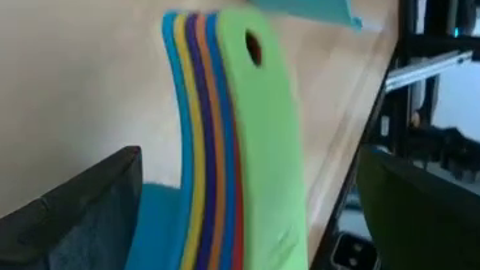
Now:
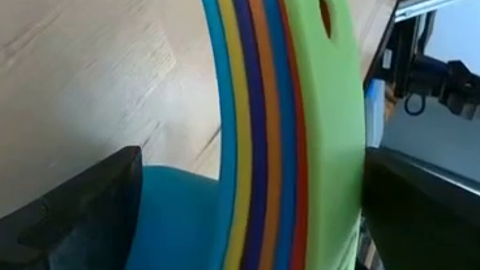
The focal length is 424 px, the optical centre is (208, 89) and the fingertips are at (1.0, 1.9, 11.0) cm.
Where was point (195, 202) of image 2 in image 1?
[167, 210]
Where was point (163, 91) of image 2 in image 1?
[168, 141]
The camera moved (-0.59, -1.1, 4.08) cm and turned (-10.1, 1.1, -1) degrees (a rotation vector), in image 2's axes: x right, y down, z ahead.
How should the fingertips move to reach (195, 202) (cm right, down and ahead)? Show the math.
Match in image 1: (167, 210)
Lens distortion: small
Without the rotation = (167, 210) rotated by (10.1, -1.1, 1) degrees = (159, 132)
Disparity in y = 132 - 202 = -70 px
Pixels from centre = 132 - 89 = 43 px
Depth = (focal length * move down - pixels from centre * move ahead) / disparity = (424 * (-1.1) - 43 * 4.08) / (-70) = (-466.4 - 175.44) / (-70) = -641.84 / (-70) = 9.2 cm
Right of the camera = (x - centre x) * depth / focal length = (195 - 208) * 9.2 / 424 = -0.3 cm
Down from the camera = (y - centre y) * depth / focal length = (202 - 89) * 9.2 / 424 = 2.5 cm
Offset = (right, down, depth) - fingertips = (-0.3, 2.5, 9.2) - (1.0, 1.9, 11.0) = (-1.3, 0.6, -1.8) cm
Is that point where the fingertips would close? yes
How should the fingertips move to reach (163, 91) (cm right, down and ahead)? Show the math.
Match in image 1: (168, 141)
Lens distortion: small
Without the rotation = (168, 141) rotated by (10.1, -1.1, 1) degrees = (160, 65)
Disparity in y = 65 - 91 = -26 px
Pixels from centre = 65 - 89 = -24 px
Depth = (focal length * move down - pixels from centre * move ahead) / disparity = (424 * (-1.1) - (-24) * 4.08) / (-26) = (-466.4 - (-97.92)) / (-26) = -368.48 / (-26) = 14.2 cm
Right of the camera = (x - centre x) * depth / focal length = (163 - 208) * 14.2 / 424 = -1.5 cm
Down from the camera = (y - centre y) * depth / focal length = (91 - 89) * 14.2 / 424 = 0.1 cm
Offset = (right, down, depth) - fingertips = (-1.5, 0.1, 14.2) - (1.0, 1.9, 11.0) = (-2.5, -1.8, 3.2) cm
Is that point where the fingertips would close? no
